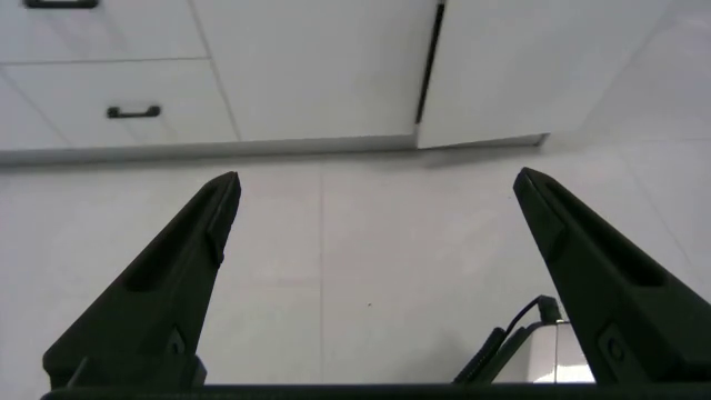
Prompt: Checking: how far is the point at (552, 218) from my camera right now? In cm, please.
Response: 10.4 cm

